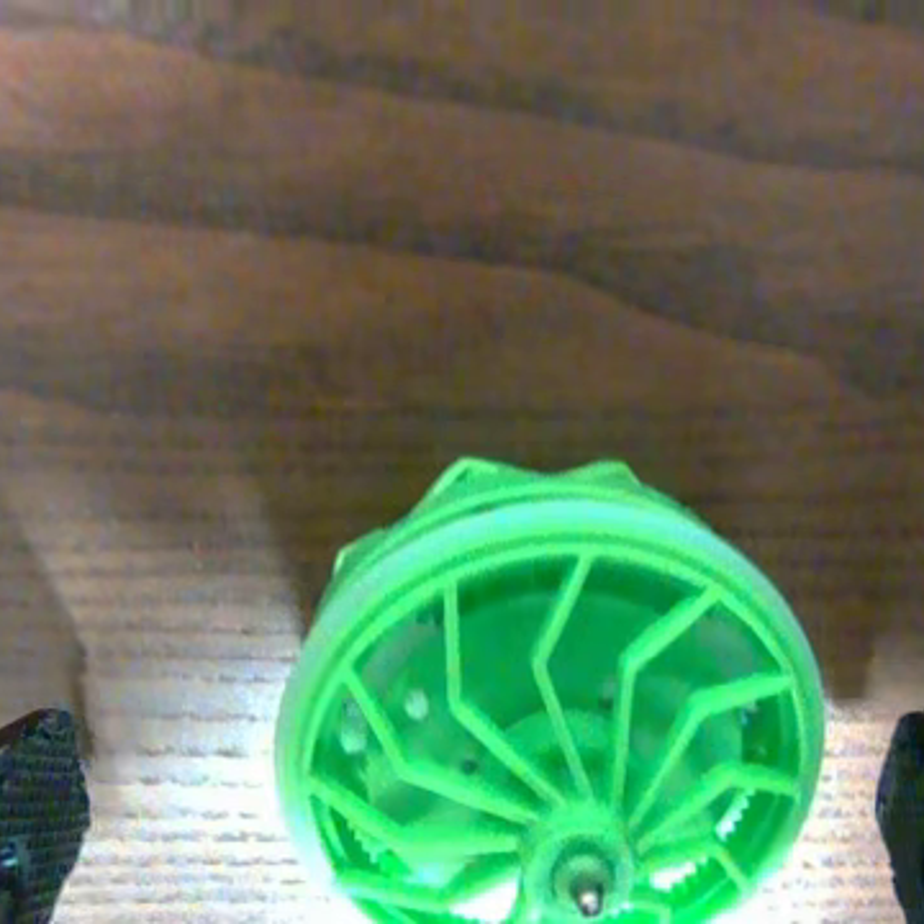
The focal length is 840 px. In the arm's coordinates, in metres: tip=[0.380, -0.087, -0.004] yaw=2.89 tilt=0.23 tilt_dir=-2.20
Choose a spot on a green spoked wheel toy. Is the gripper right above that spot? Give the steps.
Green spoked wheel toy: pixel (555, 694)
Going straight down, the gripper lands at: (462, 759)
Error right in the picture ~ 0.007 m
Error up in the picture ~ 0.015 m
Picture right, in the arm's axes = (cos(yaw), sin(yaw)) = (cos(2.89), sin(2.89)) = (-0.969, 0.249)
Picture up, in the arm's axes = (-sin(yaw), cos(yaw)) = (-0.249, -0.969)
Move = error right * picture right + error up * picture up = 0.007 * (-0.969, 0.249) + 0.015 * (-0.249, -0.969) = (-0.011, -0.013) m
Goal = tip + move = (0.380, -0.087) + (-0.011, -0.013) = (0.369, -0.100) m
Length of the move = sqrt((-0.011)**2 + (-0.013)**2) = 0.017 m
Lined up (within 0.02 m)? 0.017 < 0.02, so yes
